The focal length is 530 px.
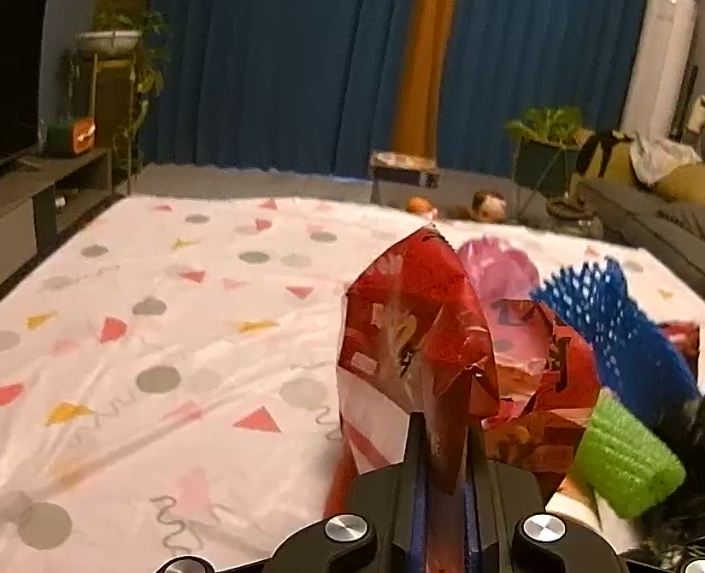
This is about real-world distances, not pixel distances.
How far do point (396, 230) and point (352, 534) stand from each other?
0.598m

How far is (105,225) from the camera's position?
1.928 feet

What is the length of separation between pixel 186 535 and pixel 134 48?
90.98 inches

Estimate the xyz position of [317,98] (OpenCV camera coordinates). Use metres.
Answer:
(-0.247, -1.166, 3.120)

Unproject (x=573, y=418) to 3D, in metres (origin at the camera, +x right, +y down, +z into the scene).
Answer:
(0.057, 0.035, 0.125)

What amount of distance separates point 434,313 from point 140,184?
10.126 ft

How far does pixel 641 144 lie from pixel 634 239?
912 mm

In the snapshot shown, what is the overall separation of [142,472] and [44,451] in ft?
0.224

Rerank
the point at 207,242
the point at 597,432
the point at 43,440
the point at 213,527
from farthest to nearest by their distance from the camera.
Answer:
the point at 207,242, the point at 43,440, the point at 213,527, the point at 597,432

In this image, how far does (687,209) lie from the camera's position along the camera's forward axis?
1864 mm

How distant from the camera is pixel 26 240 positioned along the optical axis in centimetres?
142.9

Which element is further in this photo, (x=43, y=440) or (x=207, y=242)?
(x=207, y=242)

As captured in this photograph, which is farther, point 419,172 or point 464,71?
point 464,71

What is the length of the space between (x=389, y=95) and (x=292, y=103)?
1.990ft

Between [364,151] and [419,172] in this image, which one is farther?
[364,151]

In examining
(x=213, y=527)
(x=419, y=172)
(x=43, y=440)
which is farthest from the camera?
(x=419, y=172)

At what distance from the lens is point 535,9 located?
286.4 cm

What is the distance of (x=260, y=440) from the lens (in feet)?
0.997

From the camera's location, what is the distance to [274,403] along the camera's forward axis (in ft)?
1.101

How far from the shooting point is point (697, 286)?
149.3cm

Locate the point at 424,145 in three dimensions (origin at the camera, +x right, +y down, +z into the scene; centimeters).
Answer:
(44.0, -89.9, 322.6)

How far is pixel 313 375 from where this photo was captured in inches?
14.47

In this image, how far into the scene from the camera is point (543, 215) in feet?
3.749
